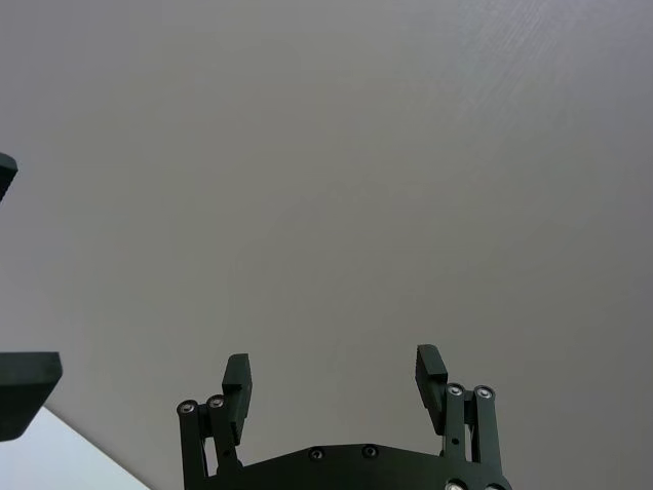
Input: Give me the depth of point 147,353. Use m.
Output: 0.289
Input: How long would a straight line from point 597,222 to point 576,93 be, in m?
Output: 0.084
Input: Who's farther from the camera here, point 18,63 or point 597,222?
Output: point 18,63
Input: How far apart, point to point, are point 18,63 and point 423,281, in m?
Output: 0.341
